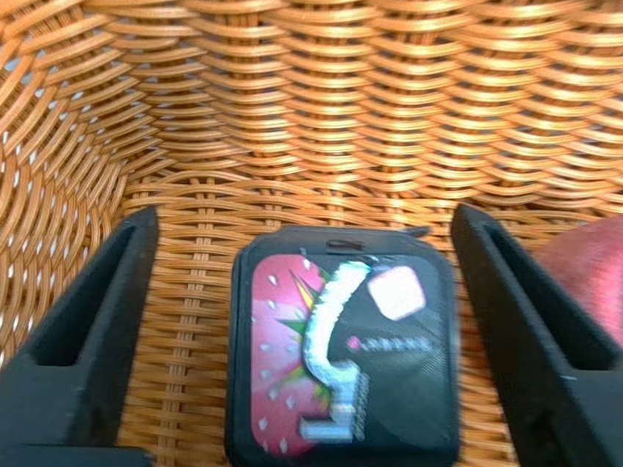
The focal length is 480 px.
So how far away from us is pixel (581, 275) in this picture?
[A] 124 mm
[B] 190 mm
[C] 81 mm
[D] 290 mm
[A] 124 mm

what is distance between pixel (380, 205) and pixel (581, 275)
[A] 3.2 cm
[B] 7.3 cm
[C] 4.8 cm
[B] 7.3 cm

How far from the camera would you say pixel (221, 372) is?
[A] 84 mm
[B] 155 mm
[B] 155 mm

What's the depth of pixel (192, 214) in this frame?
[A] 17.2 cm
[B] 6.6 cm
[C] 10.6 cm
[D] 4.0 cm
[A] 17.2 cm

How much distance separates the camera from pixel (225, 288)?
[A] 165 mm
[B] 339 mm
[A] 165 mm

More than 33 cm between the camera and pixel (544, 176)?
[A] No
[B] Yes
[A] No

